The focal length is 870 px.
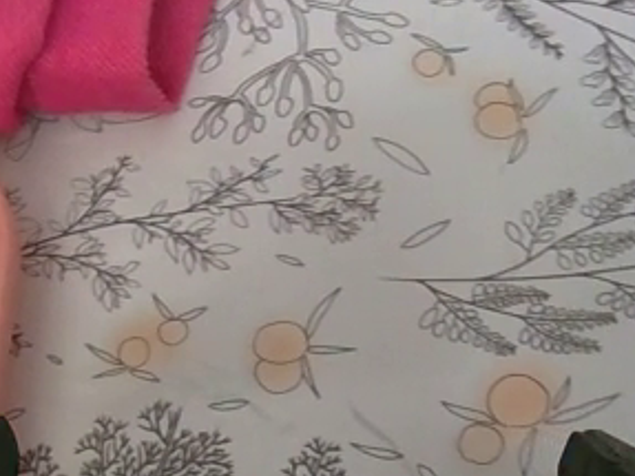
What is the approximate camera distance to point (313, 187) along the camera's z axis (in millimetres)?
187

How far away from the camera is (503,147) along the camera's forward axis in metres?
0.19

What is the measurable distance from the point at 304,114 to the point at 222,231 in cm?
3.2

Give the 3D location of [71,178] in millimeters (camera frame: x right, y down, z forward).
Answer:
(-54, -13, 194)

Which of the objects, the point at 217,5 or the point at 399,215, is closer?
the point at 399,215

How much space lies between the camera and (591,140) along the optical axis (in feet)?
0.60

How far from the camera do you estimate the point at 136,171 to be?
19.3 centimetres

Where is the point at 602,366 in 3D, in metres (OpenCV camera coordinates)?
(0.055, 0.025, 0.166)

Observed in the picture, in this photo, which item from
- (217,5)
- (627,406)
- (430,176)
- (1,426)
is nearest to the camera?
(1,426)

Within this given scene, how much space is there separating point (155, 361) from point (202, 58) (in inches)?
2.79

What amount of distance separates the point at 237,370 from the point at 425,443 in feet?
0.13

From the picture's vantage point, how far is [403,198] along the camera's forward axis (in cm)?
18.4

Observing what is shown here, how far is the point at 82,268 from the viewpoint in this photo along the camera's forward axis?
0.607 ft

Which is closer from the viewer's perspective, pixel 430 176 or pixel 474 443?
pixel 474 443

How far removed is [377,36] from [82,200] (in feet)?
0.24

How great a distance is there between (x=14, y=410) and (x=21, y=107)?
0.07 m

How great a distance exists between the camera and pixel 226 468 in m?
0.17

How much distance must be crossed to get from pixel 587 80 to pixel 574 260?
0.133 feet

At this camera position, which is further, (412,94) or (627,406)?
(412,94)

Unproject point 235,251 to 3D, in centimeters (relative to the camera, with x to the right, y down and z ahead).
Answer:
(-1.7, 0.3, 18.3)

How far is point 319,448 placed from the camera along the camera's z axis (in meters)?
0.17

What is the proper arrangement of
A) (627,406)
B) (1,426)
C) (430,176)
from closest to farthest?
1. (1,426)
2. (627,406)
3. (430,176)

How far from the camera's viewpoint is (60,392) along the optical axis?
175 millimetres
